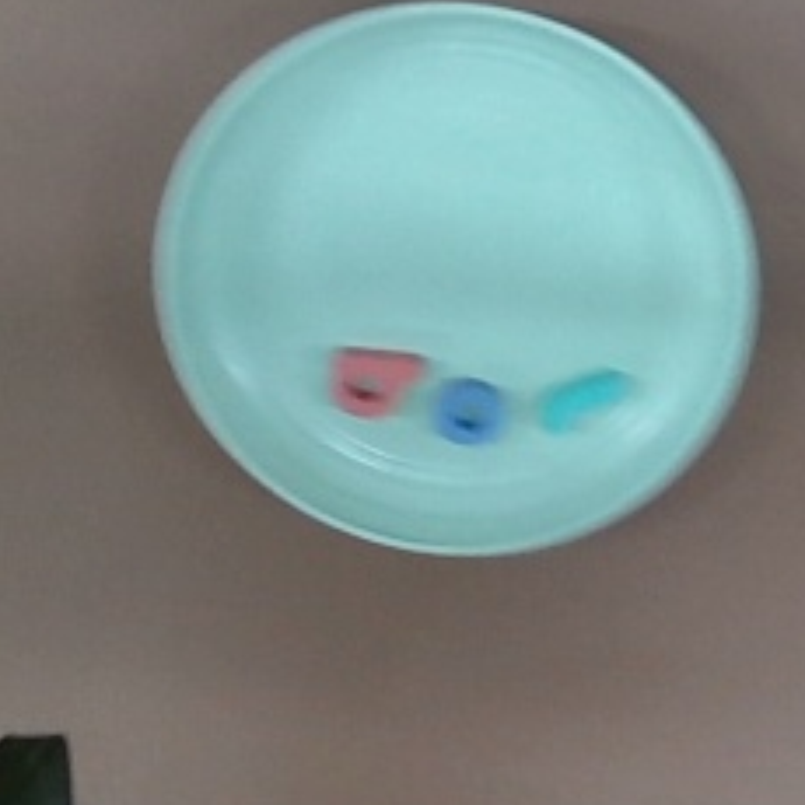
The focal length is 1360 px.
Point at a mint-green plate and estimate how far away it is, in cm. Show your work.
Location: (449, 183)
Edge pixels: (155, 280), (754, 280)
Span in the image = 754 − 155 = 599 px
Actual span ≈ 20.0 cm
Distance = focal length × actual span / span in the image = 1360 × 20.0 / 599 = 45.4 cm
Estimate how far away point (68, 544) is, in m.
0.52
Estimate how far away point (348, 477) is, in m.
0.49
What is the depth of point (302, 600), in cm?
52.4
